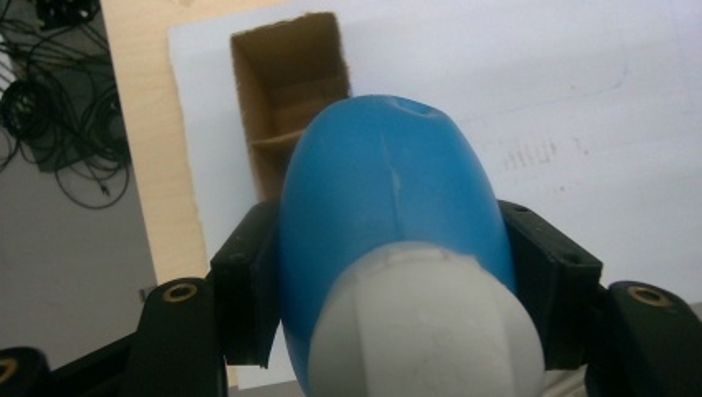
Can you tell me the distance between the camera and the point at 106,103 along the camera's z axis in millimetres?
1203

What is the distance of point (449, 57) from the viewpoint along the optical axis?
510 millimetres

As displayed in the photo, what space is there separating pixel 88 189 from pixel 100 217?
4.13 inches

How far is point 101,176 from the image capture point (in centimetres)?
122.7

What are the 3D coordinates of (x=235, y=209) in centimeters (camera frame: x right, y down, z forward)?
(-16.3, 1.5, 50.8)

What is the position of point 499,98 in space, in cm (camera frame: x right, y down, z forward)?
(21.0, -14.3, 51.0)

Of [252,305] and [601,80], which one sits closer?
[252,305]

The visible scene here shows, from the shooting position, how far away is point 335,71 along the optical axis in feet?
1.591

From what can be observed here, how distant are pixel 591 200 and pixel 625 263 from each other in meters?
0.106

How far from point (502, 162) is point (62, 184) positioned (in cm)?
141.1

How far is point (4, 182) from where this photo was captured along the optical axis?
1236 millimetres

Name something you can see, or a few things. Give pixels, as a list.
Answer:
- blue bottle (389, 199)
- white cap (423, 326)

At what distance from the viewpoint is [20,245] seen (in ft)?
4.063

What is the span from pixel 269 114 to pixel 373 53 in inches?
6.92

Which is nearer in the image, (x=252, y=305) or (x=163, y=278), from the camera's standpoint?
(x=252, y=305)

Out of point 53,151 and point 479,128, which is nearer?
point 479,128

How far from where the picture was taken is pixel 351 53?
1.679ft

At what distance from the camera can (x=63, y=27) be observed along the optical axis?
120.4 centimetres
